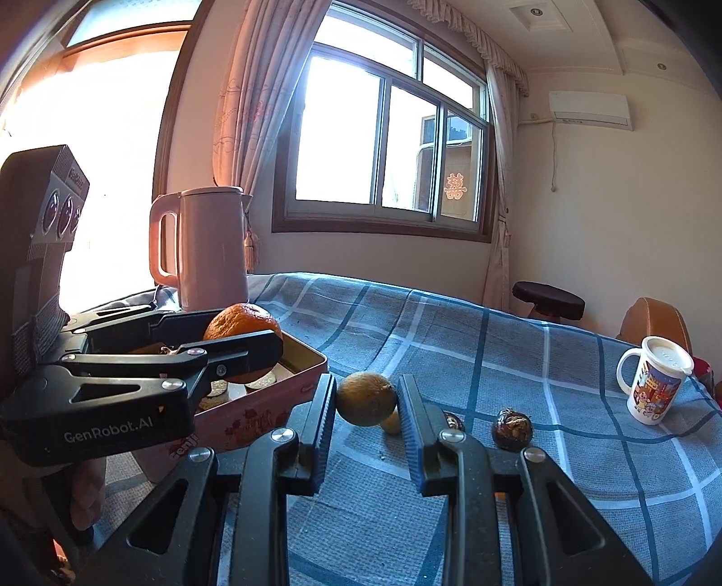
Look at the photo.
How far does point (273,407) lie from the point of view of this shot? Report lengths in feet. 0.7 ft
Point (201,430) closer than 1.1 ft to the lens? yes
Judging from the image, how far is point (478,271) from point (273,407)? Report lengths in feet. 7.5 ft
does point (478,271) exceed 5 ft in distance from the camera yes
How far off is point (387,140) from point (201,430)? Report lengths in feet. 5.5 ft
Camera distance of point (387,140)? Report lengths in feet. 4.6 ft
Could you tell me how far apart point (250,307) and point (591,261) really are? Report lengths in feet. 8.2 ft
